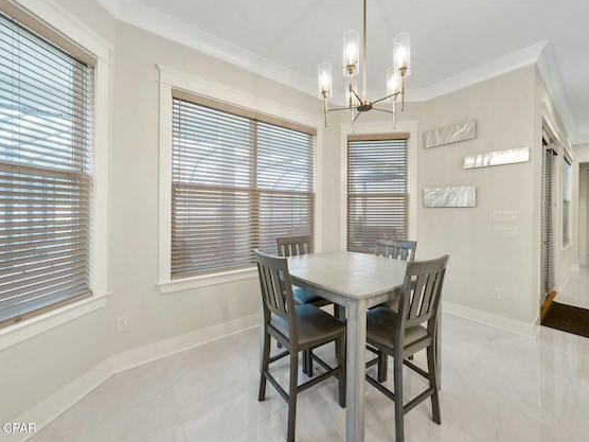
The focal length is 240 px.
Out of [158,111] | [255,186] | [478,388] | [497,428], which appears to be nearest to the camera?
[497,428]

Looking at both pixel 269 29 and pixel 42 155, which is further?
pixel 269 29

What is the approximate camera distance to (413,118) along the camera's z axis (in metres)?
3.27

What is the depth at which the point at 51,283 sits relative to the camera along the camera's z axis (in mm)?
1547

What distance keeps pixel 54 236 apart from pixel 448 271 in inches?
149

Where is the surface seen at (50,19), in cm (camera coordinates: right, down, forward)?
(-144, -119, 148)

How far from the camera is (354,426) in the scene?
3.89 ft

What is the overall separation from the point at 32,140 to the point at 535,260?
418 cm

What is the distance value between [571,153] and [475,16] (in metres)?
4.77

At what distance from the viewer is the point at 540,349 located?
7.20 ft

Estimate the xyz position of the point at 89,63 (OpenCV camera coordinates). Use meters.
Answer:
(-1.44, -1.11, 1.75)

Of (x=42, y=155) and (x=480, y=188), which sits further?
(x=480, y=188)

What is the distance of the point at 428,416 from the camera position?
58.2 inches

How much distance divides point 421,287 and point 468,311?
88.4 inches

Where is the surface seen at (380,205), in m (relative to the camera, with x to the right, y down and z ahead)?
(1.23, -0.22, 3.40)

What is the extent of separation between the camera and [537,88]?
2.44 meters

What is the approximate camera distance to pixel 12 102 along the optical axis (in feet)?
4.43

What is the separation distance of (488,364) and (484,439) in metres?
0.89

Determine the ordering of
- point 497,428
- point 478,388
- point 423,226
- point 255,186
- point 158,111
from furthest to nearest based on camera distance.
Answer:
point 423,226 → point 255,186 → point 158,111 → point 478,388 → point 497,428

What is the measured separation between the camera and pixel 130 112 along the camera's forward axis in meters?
1.97

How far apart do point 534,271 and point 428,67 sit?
247 cm

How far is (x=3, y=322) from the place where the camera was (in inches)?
50.5

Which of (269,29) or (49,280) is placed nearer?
(49,280)
